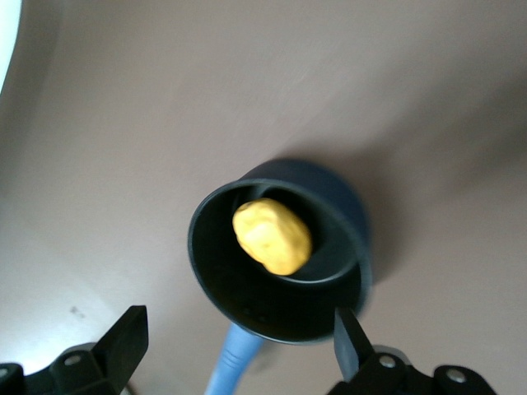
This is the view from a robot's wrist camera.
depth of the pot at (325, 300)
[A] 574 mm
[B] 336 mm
[B]
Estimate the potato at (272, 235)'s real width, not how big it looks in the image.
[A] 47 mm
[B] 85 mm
[B]
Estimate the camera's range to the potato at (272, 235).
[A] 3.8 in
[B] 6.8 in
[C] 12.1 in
[C]
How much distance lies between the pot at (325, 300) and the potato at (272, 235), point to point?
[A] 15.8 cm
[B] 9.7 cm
[B]
